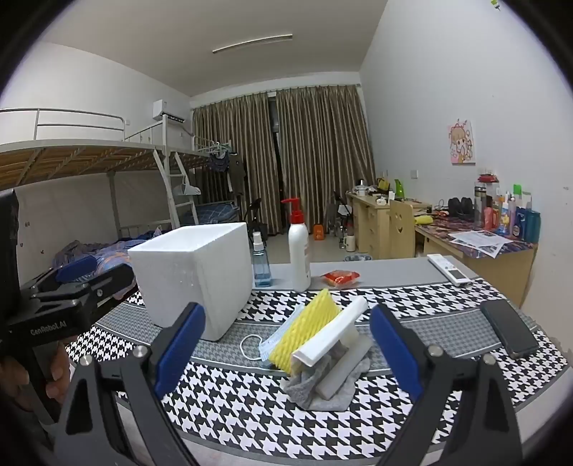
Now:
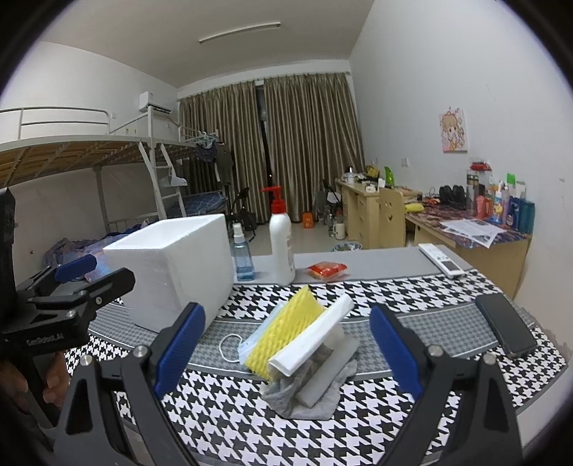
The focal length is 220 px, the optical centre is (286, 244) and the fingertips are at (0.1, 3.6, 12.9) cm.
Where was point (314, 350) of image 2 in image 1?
[333, 345]
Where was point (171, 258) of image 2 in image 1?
[199, 261]
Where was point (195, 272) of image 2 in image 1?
[219, 276]
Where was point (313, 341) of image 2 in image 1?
[332, 337]
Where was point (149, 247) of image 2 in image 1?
[177, 250]
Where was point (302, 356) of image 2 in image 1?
[322, 349]
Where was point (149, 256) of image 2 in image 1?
[178, 258]
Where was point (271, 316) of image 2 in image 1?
[291, 318]
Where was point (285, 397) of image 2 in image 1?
[307, 388]
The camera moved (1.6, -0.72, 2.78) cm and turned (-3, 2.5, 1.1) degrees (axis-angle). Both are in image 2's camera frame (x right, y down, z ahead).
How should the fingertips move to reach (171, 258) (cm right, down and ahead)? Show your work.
Same point in image 1: (199, 261)
Lens distortion: too large to triangulate
Depth by eye ≈ 25.6 cm
Right of the camera ≈ -15.0 cm
Down from the camera ≈ 1.8 cm
From the fingertips = (right, down, depth) - fingertips = (-15.0, 1.8, 25.6) - (0.1, 3.6, 12.9) = (-15.1, -1.8, 12.7) cm
Between the fingers? no
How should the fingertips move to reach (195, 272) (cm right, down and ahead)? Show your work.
Same point in image 1: (219, 276)
Lens distortion: too large to triangulate
Depth by eye ≈ 30.8 cm
Right of the camera ≈ -13.7 cm
Down from the camera ≈ 4.3 cm
From the fingertips = (right, down, depth) - fingertips = (-13.7, 4.3, 30.8) - (0.1, 3.6, 12.9) = (-13.8, 0.7, 17.9) cm
Between the fingers? no
